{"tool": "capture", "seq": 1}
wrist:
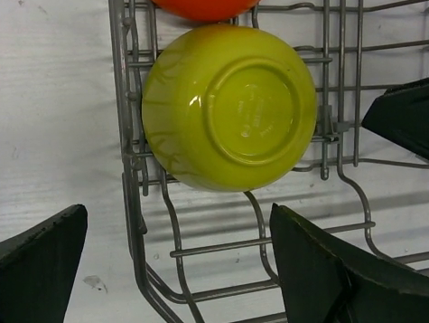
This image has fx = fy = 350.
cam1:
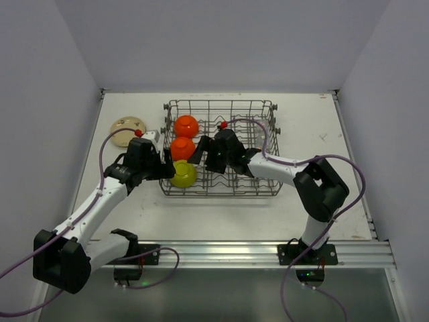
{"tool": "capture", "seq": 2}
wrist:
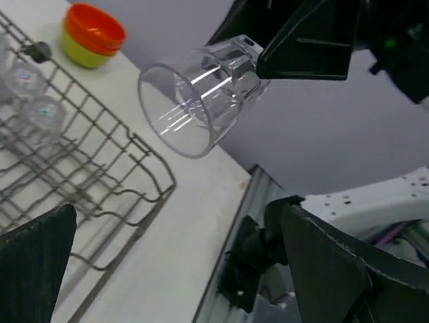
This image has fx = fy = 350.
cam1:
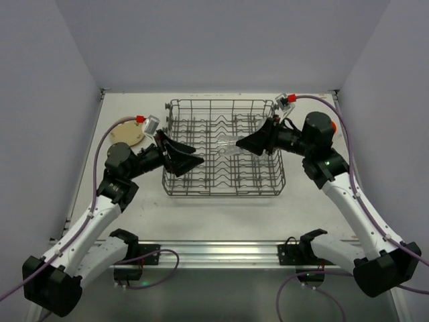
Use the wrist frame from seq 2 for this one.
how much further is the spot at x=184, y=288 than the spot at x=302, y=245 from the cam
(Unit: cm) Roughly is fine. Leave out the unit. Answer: 39
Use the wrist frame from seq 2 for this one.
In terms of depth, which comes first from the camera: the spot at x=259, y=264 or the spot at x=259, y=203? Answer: spot at x=259, y=264
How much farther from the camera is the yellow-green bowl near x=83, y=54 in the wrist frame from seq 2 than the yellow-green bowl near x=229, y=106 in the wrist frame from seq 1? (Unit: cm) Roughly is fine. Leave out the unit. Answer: 44
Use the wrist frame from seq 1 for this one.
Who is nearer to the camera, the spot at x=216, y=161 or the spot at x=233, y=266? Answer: spot at x=216, y=161
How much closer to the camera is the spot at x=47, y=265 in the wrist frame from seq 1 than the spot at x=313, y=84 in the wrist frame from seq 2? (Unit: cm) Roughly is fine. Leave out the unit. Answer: 66
